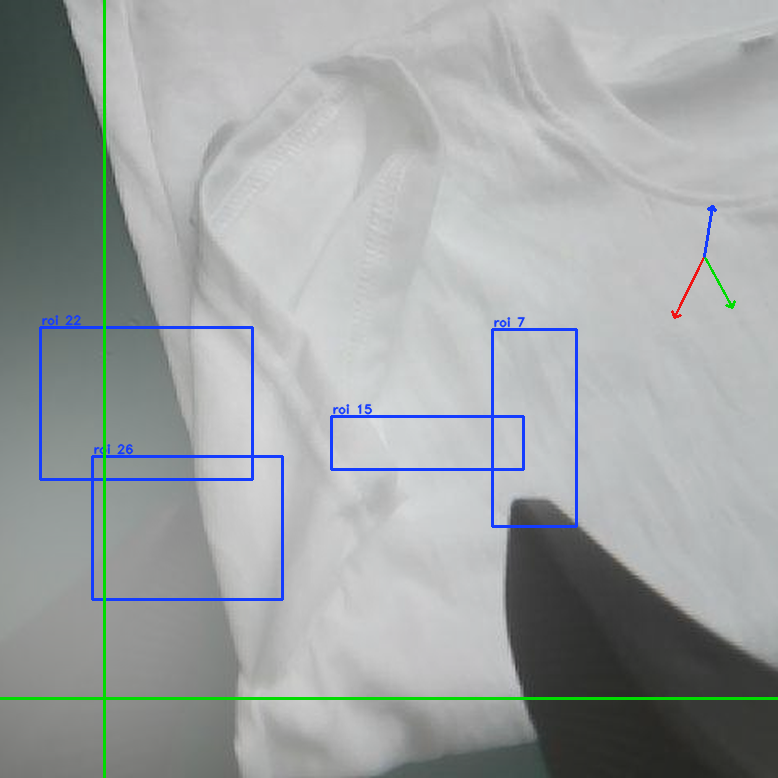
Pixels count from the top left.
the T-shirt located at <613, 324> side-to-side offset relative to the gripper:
3.8 in right.
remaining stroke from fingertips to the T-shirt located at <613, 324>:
6.8 in.
